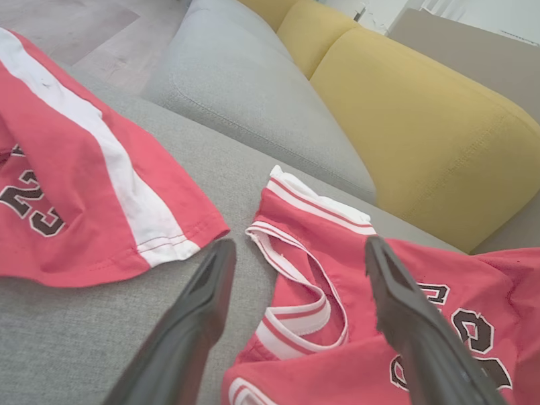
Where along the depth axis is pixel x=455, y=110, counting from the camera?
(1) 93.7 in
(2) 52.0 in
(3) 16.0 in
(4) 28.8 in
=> 4
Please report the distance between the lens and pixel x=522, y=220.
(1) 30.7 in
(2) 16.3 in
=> 1
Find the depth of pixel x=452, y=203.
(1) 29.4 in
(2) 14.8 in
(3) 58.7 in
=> 1
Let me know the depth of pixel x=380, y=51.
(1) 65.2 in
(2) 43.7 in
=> 2
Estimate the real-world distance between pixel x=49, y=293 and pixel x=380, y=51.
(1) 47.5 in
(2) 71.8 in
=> 1
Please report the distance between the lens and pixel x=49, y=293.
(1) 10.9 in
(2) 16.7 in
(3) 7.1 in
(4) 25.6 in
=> 3
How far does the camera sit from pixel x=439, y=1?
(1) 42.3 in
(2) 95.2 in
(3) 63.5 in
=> 3
